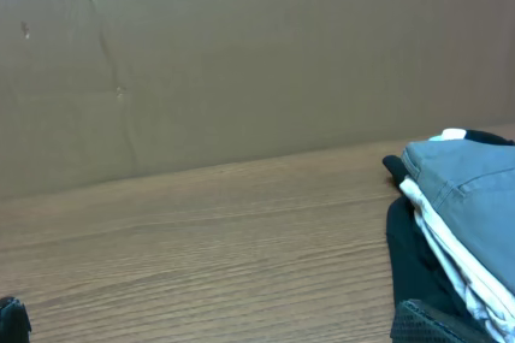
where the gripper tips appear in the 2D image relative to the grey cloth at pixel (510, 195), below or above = below
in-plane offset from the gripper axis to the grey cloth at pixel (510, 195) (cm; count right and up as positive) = 24.4, -7.3
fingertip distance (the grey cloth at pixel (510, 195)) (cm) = 33.0
